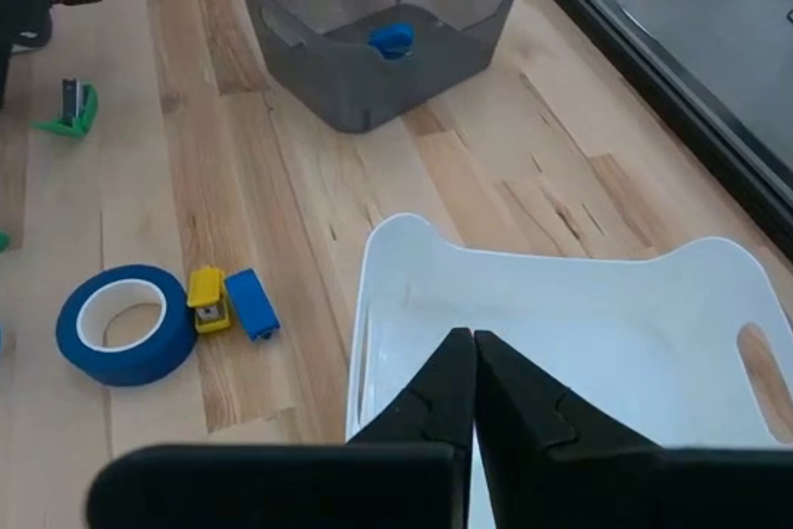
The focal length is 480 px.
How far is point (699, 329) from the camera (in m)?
0.271
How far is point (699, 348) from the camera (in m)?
0.273
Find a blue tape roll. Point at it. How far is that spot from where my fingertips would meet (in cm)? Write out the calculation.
Where the fingertips would meet: at (473, 348), depth ≈ 10.9 cm
Blue tape roll: at (135, 365), depth ≈ 23.6 cm
Forward = object depth - fingertip depth = 23.6 - 10.9 = 12.7 cm
Right of the fingertips ≈ -15.5 cm
Down from the fingertips ≈ 3.0 cm
Straight-line distance = √(forward² + right² + down²) = √(12.7² + (-15.5)² + 3.0²) = 20.3 cm
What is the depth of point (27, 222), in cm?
29.8
